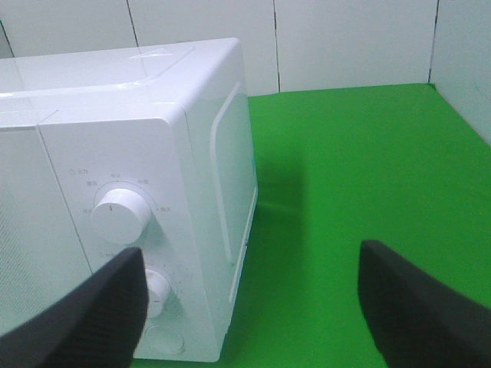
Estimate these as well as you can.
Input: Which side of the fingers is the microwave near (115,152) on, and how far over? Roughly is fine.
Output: Left by 84 mm.
